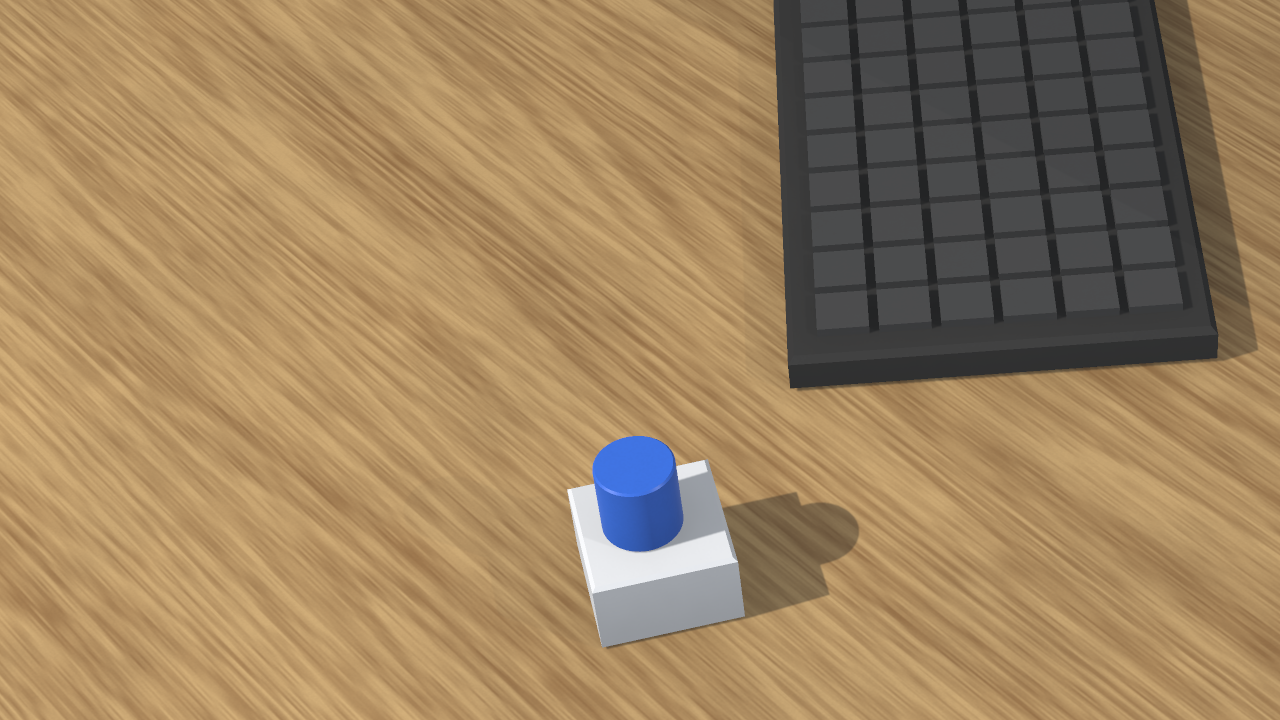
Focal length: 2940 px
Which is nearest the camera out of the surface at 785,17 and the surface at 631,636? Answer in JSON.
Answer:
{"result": "surface at 631,636"}
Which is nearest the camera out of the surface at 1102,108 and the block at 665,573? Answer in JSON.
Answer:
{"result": "block at 665,573"}
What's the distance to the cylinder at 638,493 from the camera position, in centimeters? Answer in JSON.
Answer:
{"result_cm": 81.5}
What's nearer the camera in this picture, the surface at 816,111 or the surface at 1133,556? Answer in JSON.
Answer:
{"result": "surface at 1133,556"}
